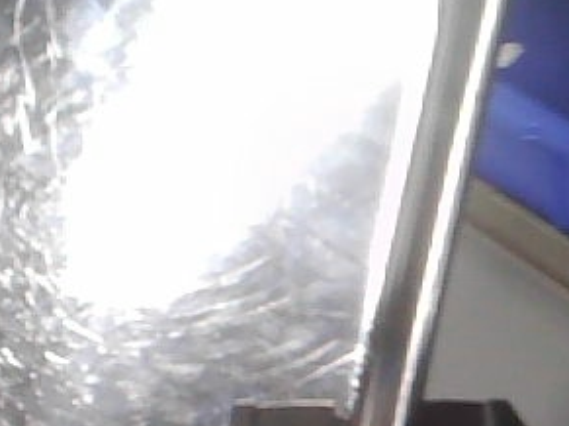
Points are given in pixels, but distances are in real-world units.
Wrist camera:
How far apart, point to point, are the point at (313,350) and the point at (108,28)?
5.6 cm
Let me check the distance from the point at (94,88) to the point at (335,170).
3.8 cm
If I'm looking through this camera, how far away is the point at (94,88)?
14.6 cm
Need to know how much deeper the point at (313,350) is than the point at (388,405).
3.0 cm
